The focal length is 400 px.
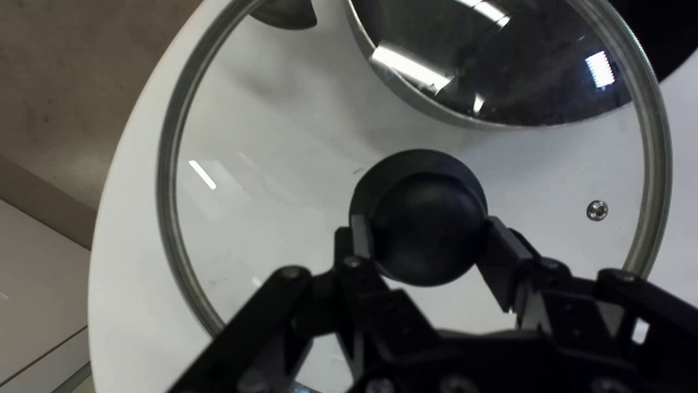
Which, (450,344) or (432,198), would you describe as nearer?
(450,344)

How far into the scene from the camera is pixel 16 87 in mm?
1098

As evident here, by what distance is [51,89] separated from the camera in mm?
1095

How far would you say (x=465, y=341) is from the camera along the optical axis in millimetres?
96

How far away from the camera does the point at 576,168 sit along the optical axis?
365mm

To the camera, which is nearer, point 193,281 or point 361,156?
point 193,281

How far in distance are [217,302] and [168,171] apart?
0.222 metres

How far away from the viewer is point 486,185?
0.370 m

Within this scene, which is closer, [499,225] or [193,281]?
[499,225]

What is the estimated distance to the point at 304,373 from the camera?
1.302 feet

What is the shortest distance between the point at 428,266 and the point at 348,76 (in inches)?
9.92

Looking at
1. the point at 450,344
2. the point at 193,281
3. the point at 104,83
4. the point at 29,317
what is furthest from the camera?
the point at 104,83

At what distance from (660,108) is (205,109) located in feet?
1.117

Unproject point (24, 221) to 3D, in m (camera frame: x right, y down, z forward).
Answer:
(-0.888, 0.065, 1.094)

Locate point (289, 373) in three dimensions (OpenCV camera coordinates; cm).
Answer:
(-1.6, 4.7, 10.8)

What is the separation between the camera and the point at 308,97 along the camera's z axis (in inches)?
14.54

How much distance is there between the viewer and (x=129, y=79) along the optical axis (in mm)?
1081

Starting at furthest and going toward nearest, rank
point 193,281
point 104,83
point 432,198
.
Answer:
point 104,83 → point 193,281 → point 432,198

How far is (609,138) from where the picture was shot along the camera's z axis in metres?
0.360

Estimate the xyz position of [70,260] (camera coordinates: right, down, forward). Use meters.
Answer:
(-0.735, 0.164, 1.052)

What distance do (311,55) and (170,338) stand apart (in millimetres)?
306

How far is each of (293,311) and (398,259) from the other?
0.063m

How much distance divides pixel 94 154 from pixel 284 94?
3.226 ft
